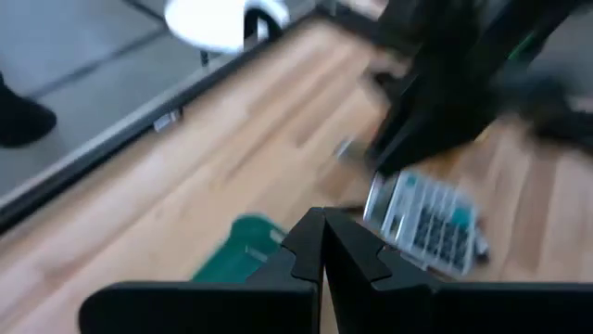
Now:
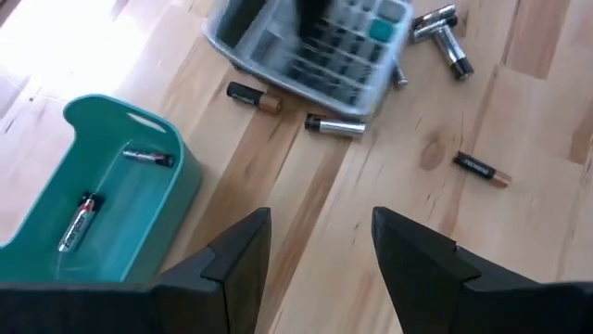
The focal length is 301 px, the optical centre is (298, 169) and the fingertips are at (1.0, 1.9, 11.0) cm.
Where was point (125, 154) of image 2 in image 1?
[247, 252]
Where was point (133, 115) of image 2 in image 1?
[273, 232]
